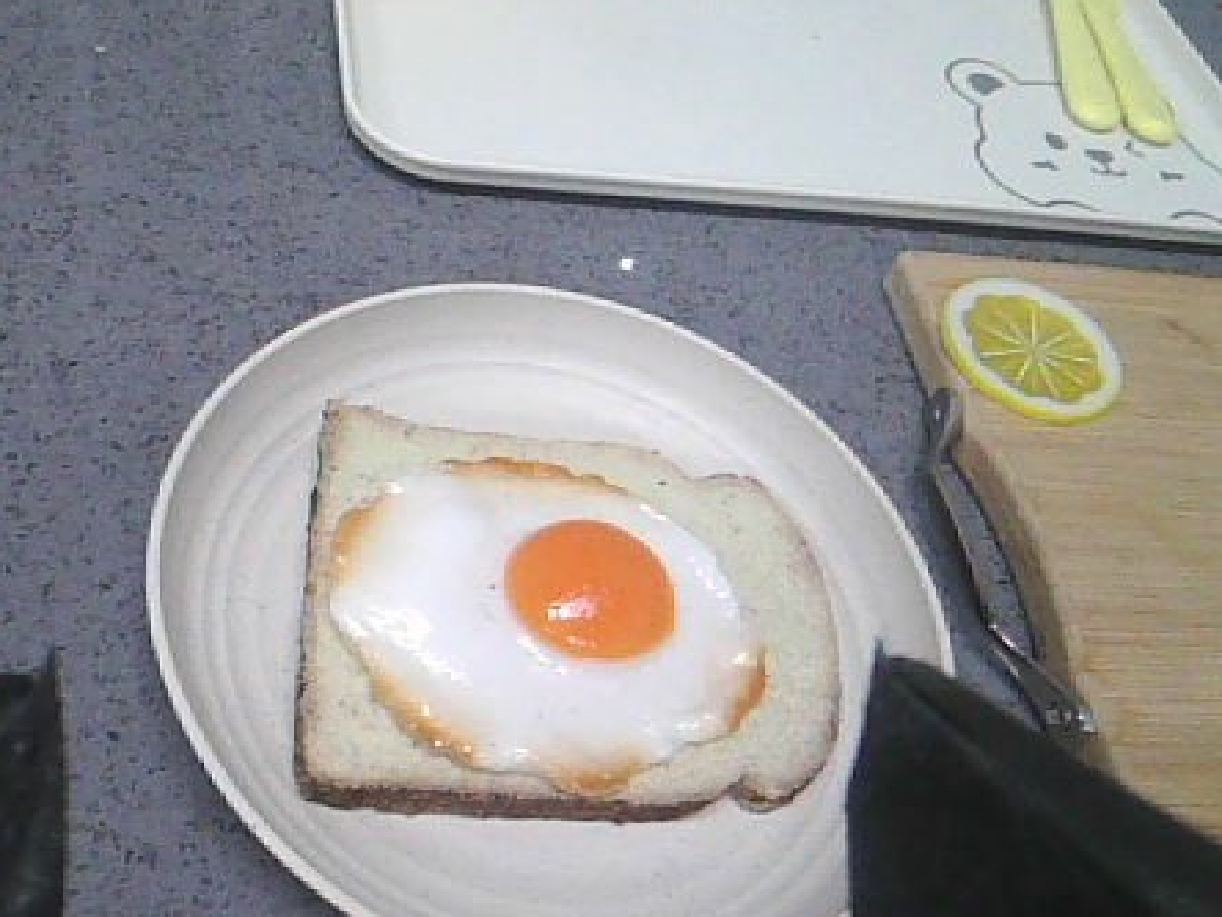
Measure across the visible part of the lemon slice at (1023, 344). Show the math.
Real size ≈ 5.8 cm
Opposite edges: (945, 306), (1118, 392)
Size in pixels = √((1118 − 945)² + (392 − 306)²) = 193 px
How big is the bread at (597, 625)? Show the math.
Real size ≈ 13.3 cm
Opposite edges: (303, 601), (835, 646)
Size in pixels = √((835 − 303)² + (646 − 601)²) = 534 px
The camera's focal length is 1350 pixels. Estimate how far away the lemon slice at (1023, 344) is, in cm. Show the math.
Distance = focal length × real size ÷ size in pixels = 1350 × 5.8 ÷ 193 = 40.6 cm
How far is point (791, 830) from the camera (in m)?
0.32
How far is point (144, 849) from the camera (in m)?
0.29
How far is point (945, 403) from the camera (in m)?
0.41
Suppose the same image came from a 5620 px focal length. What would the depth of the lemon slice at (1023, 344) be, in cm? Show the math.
Distance = focal length × real size ÷ size in pixels = 5620 × 5.8 ÷ 193 = 168.9 cm
